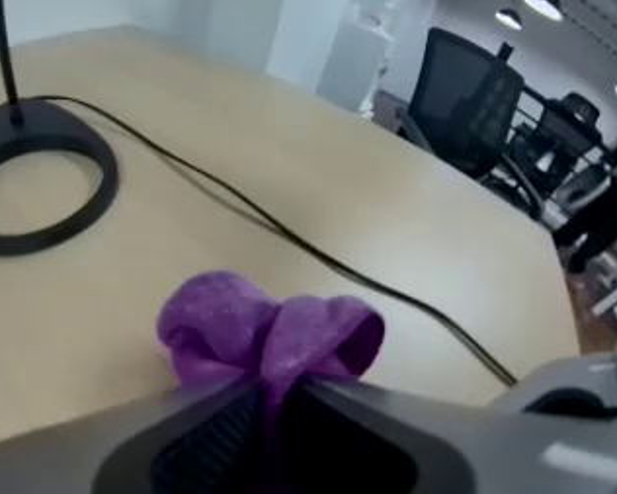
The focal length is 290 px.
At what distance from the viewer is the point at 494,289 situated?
0.962 feet

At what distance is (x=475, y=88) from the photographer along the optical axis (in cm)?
93.8

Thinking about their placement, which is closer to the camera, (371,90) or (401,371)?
(401,371)

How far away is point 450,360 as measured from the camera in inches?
8.45

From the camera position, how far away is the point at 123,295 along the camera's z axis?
155 mm

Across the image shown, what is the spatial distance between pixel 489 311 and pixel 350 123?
12.53 inches

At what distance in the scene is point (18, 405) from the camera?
0.306 ft

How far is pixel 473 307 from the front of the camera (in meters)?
0.263

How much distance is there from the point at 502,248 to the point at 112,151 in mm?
449

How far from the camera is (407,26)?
340.2 cm

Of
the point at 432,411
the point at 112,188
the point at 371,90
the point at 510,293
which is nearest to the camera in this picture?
the point at 432,411

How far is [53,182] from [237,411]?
9.03 inches

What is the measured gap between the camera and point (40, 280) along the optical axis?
0.135 metres

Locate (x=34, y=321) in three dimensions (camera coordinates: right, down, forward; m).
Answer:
(-0.153, 0.046, 0.120)

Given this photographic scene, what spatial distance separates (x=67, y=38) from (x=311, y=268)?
0.647m

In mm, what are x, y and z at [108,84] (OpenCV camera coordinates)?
(-260, -219, 299)

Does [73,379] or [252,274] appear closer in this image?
[73,379]
